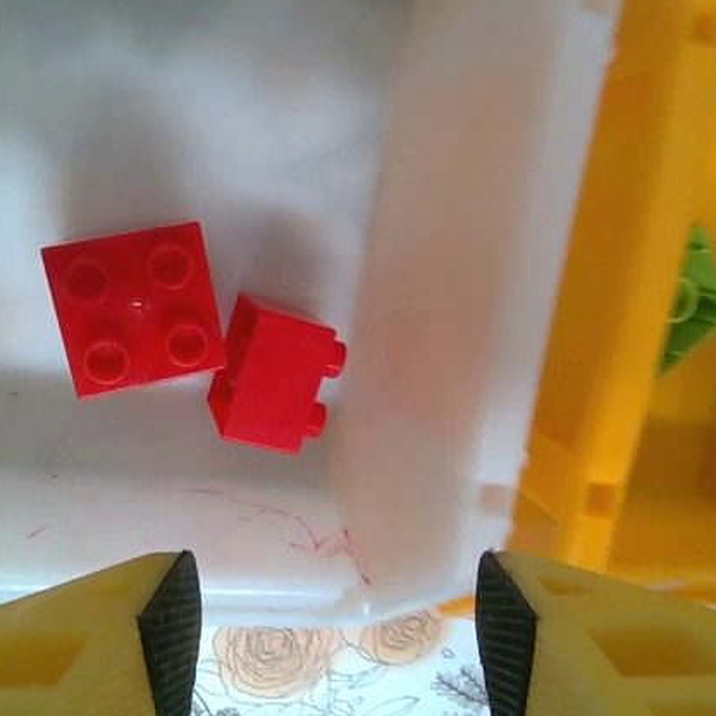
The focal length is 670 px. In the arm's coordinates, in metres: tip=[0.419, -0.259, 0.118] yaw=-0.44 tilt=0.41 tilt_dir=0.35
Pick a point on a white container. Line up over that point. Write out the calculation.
White container: at (460, 269)
Going straight down, the gripper lands at: (252, 443)
Gap right in the image ~ 0.037 m
Gap up in the image ~ 0.041 m
Image right, in the arm's axes = (cos(yaw), sin(yaw)) = (cos(-0.44), sin(-0.44)) = (0.905, -0.426)
Image up, in the arm's axes = (-sin(yaw), cos(yaw)) = (0.426, 0.905)
Move = gap right * image right + gap up * image up = 0.037 * (0.905, -0.426) + 0.041 * (0.426, 0.905) = (0.051, 0.021) m
New position = tip + move = (0.419, -0.259) + (0.051, 0.021) = (0.470, -0.238) m
Length of the move = sqrt(0.051**2 + 0.021**2) = 0.055 m
Lined up already (within 0.02 m)? 0.055 >= 0.02, so no
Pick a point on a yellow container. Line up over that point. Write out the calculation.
Yellow container: at (629, 269)
Going straight down, the gripper lands at: (252, 443)
Gap right in the image ~ 0.064 m
Gap up in the image ~ 0.041 m
Image right, in the arm's axes = (cos(yaw), sin(yaw)) = (cos(-0.44), sin(-0.44)) = (0.905, -0.426)
Image up, in the arm's axes = (-sin(yaw), cos(yaw)) = (0.426, 0.905)
Move = gap right * image right + gap up * image up = 0.064 * (0.905, -0.426) + 0.041 * (0.426, 0.905) = (0.075, 0.010) m
New position = tip + move = (0.419, -0.259) + (0.075, 0.010) = (0.494, -0.249) m
Length of the move = sqrt(0.075**2 + 0.010**2) = 0.076 m
Lined up already (within 0.02 m)? 0.076 >= 0.02, so no
